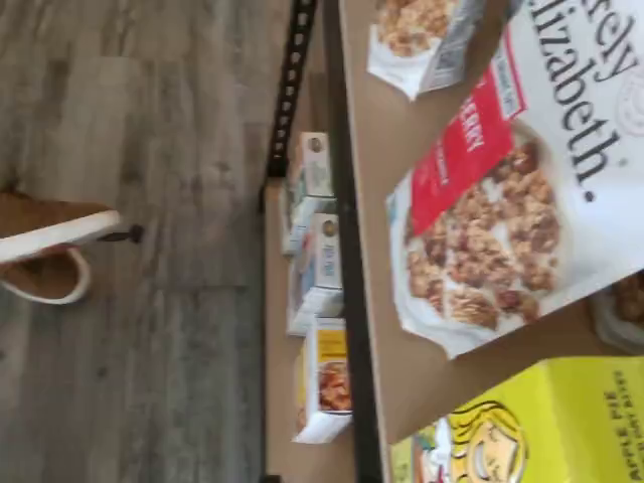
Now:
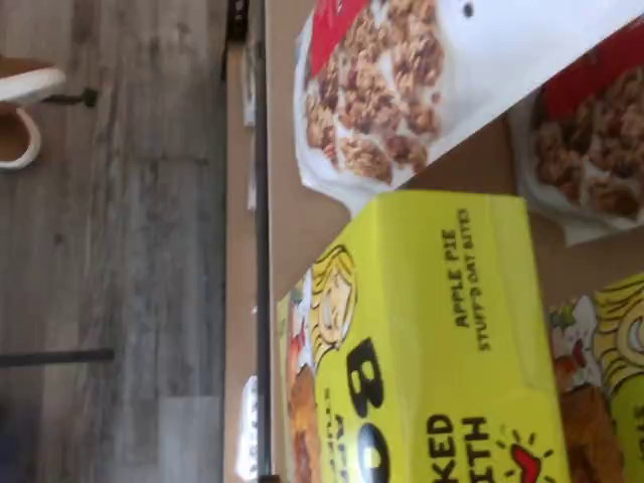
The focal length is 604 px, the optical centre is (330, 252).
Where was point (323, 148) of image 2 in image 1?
[428, 298]
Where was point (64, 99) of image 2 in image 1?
[116, 236]
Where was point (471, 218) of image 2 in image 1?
[626, 380]
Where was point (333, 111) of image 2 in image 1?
[441, 267]
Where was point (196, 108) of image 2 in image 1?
[235, 240]
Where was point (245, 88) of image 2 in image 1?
[283, 219]
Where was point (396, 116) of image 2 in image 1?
[510, 275]
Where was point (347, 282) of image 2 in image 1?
[511, 438]
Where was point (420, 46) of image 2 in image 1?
[537, 220]
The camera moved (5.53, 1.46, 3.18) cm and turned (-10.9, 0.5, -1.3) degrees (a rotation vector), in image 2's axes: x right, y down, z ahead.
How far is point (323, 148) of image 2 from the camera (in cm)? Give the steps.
Match in image 1: (428, 298)
Lens distortion: small
Without the rotation = (428, 298) rotated by (10.9, -0.5, 1.3) degrees = (423, 185)
Disparity in x = 423 - 323 = 100 px
Pixels from centre = 423 - 330 = 93 px
Depth = (focal length * move right - pixels from centre * move ahead) / disparity = (604 * 5.53 - 93 * 3.18) / 100 = (3340.12 - 295.74) / 100 = 3044.38 / 100 = 30.4 cm
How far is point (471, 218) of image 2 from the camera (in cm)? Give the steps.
Match in image 1: (626, 380)
Lens distortion: small
Without the rotation = (626, 380) rotated by (10.9, -0.5, 1.3) degrees = (611, 269)
Disparity in x = 611 - 471 = 140 px
Pixels from centre = 611 - 330 = 281 px
Depth = (focal length * move right - pixels from centre * move ahead) / disparity = (604 * 5.53 - 281 * 3.18) / 140 = (3340.12 - 893.58) / 140 = 2446.54 / 140 = 17.5 cm
